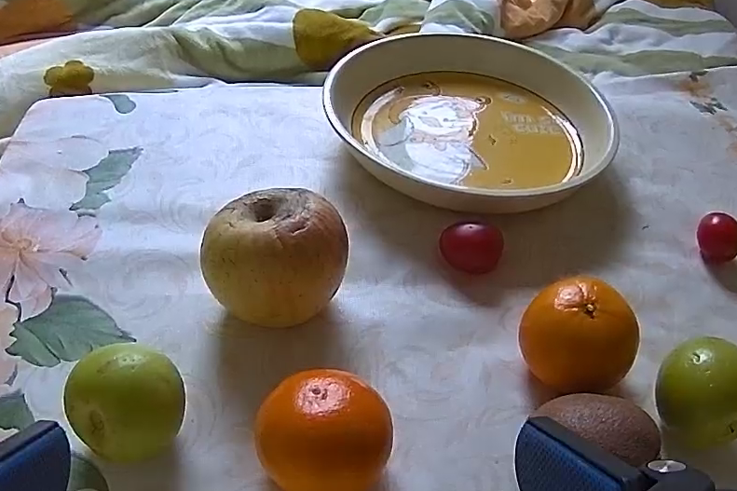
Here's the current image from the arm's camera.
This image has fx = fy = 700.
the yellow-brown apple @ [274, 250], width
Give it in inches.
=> About 2.7 inches
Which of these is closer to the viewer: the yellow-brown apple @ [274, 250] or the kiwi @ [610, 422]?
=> The kiwi
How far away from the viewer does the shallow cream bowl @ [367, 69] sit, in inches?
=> About 19.0 inches
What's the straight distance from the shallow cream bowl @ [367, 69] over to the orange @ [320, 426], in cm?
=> About 30.2 centimetres
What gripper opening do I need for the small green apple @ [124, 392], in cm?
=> About 5.1 centimetres
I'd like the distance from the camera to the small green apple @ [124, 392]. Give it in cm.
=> About 27.0 centimetres
